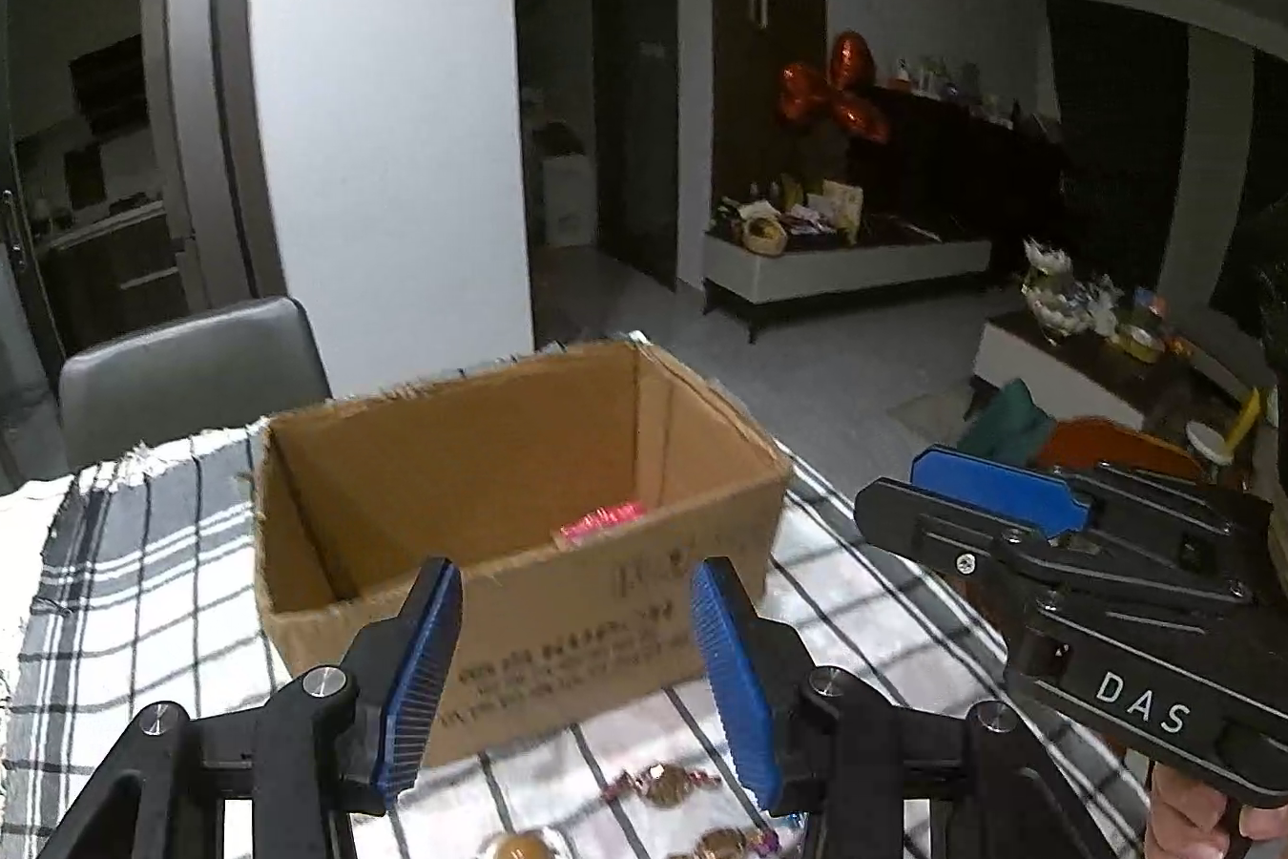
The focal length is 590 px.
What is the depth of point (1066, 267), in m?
1.384
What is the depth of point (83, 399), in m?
0.535
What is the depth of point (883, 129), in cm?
211.0
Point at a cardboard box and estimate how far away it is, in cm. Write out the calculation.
Pixel: (474, 468)
Endpoints: (486, 371), (567, 722)
Apparent size = √((567 − 486)² + (722 − 371)²) = 360 px
Physical size ≈ 20.0 cm
Distance = focal length × physical size ÷ apparent size = 590 × 20.0 ÷ 360 = 32.8 cm
